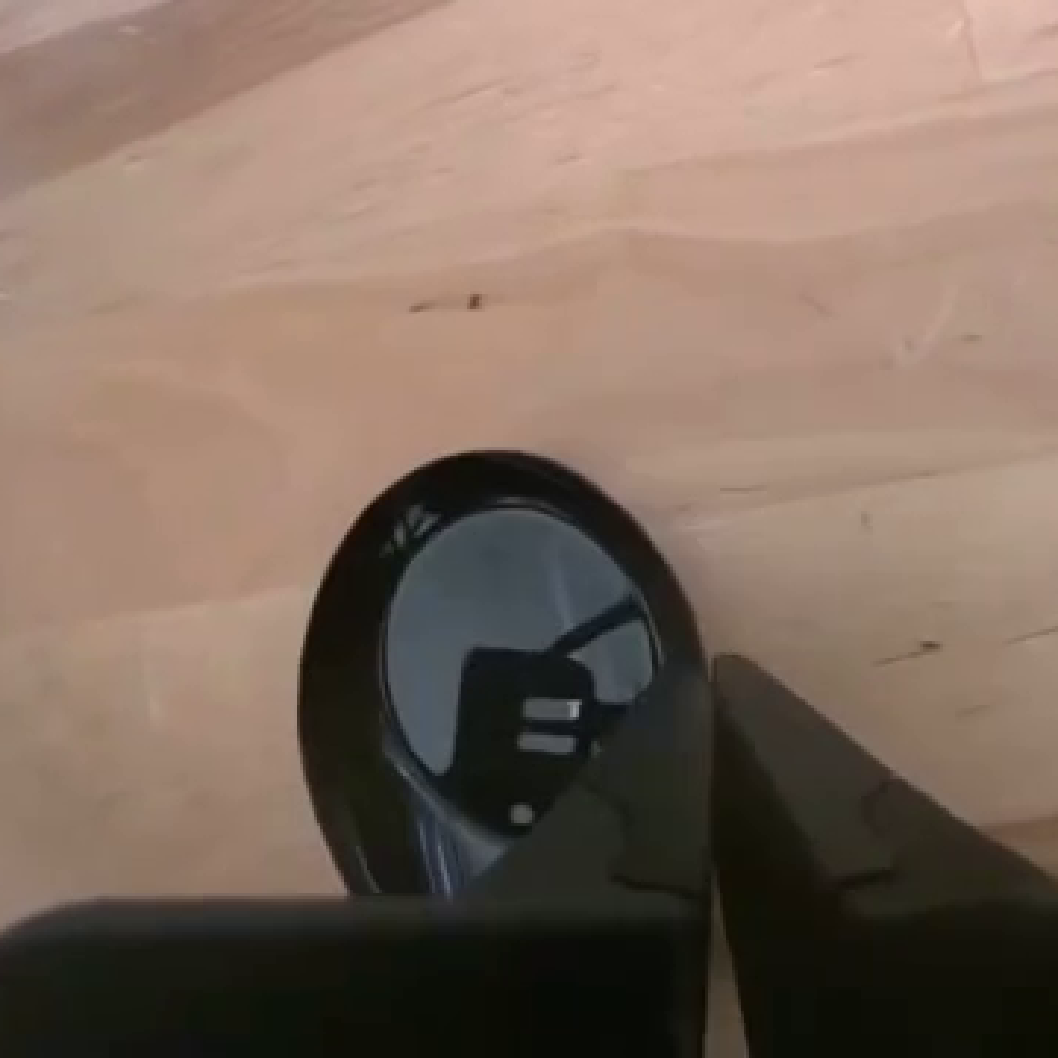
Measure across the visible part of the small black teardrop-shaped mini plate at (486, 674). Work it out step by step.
True size ≈ 5.5 cm
Edges: (311, 793), (619, 512)
Apparent size = sqrt((619 - 311)^2 + (793 - 512)^2) = 417 px
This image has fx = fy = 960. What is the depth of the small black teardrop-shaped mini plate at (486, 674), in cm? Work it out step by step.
Depth = focal length * true size / apparent size = 960 * 5.5 / 417 = 12.7 cm
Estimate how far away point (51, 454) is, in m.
0.144
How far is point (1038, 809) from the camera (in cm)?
10.7
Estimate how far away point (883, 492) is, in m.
0.114
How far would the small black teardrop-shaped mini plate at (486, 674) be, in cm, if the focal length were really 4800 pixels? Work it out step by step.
Depth = focal length * true size / apparent size = 4800 * 5.5 / 417 = 63.3 cm
